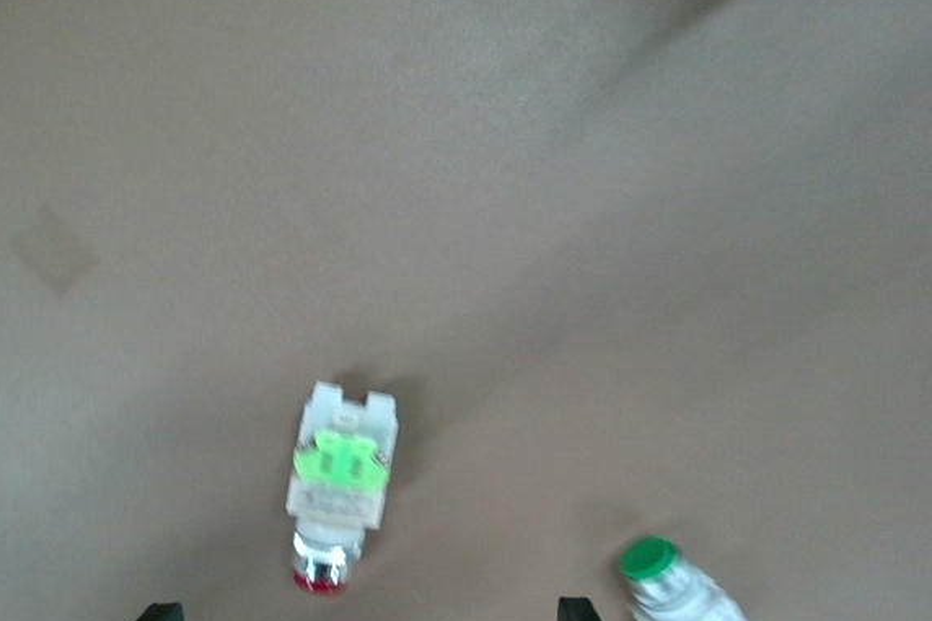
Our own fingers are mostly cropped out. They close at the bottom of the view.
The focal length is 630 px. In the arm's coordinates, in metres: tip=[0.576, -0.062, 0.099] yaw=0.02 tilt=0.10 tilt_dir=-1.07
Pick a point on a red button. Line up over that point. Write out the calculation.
Red button: at (333, 484)
Spot straight below the gripper: (379, 496)
Offset right in the image ≈ -0.017 m
Offset up in the image ≈ 0.004 m
Image right, in the arm's axes = (cos(yaw), sin(yaw)) = (cos(0.02), sin(0.02)) = (1.000, 0.020)
Image up, in the arm's axes = (-sin(yaw), cos(yaw)) = (-0.020, 1.000)
Move = offset right × image right + offset up × image up = -0.017 × (1.000, 0.020) + 0.004 × (-0.020, 1.000) = (-0.017, 0.004) m
New position = tip + move = (0.576, -0.062) + (-0.017, 0.004) = (0.559, -0.058) m
Length of the move = √((-0.017)² + 0.004²) = 0.017 m
Lined up before the move (within 0.02 m)? 0.017 < 0.02, so yes
